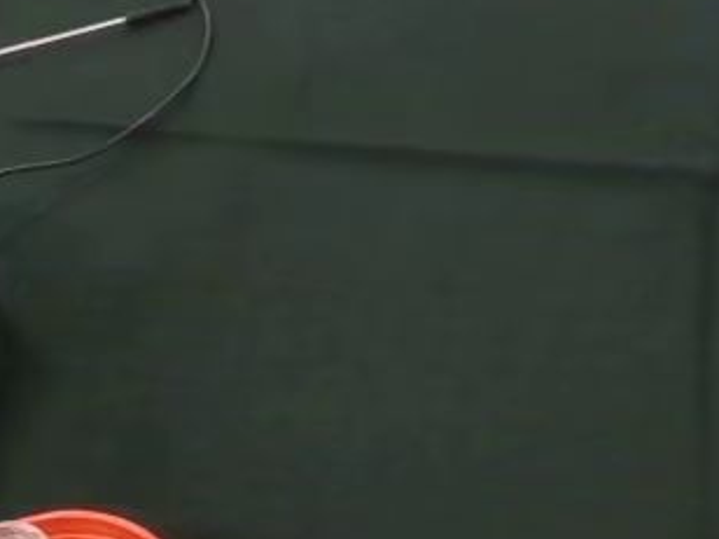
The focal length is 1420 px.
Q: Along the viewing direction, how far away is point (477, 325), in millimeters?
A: 600 mm
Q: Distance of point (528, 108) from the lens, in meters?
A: 0.698 m
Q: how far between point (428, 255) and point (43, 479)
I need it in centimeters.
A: 19.4 cm
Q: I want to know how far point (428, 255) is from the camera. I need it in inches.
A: 24.9 in
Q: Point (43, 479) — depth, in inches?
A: 21.8 in
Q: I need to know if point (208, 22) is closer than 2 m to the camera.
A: yes
